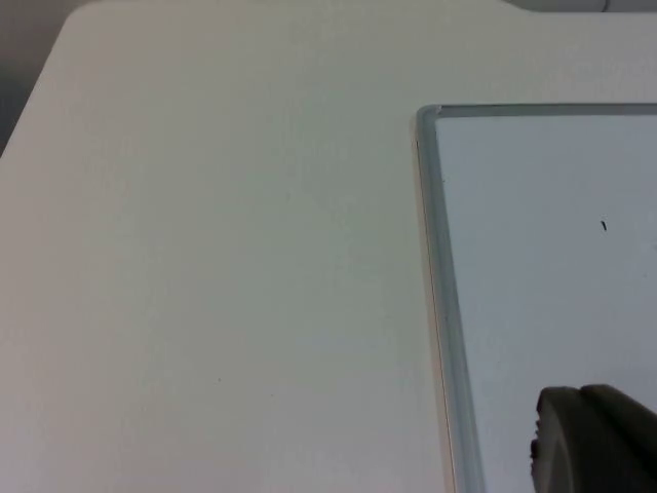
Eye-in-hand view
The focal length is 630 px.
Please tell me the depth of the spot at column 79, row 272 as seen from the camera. The spot at column 79, row 272 sits about 47.9 cm away.
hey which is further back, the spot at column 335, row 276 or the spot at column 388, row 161 The spot at column 388, row 161, by depth.
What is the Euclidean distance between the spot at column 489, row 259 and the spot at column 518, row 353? It comes to 8.4 cm.
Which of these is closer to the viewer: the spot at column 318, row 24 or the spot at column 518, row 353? Pretty sure it's the spot at column 518, row 353.
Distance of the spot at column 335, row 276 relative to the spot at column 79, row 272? roughly 19.3 cm
